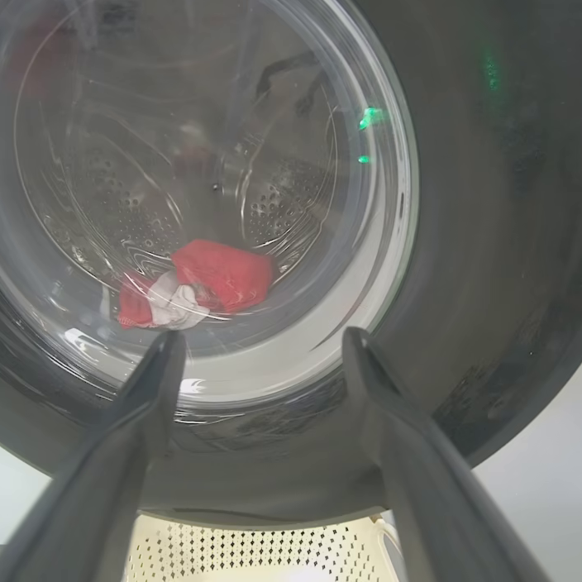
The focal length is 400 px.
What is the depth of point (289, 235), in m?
0.38
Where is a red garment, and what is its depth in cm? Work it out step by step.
Pixel: (227, 273)
Edges: (174, 265), (266, 290)
Size in the image = sqrt((266 - 174)^2 + (290 - 265)^2) = 95 px
Physical size: about 9.5 cm
Depth = focal length * physical size / size in the image = 400 * 9.5 / 95 = 40.0 cm
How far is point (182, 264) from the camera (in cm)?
40.2
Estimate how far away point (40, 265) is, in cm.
33.9
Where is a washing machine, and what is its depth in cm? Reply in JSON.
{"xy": [11, 136], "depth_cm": 29.4}
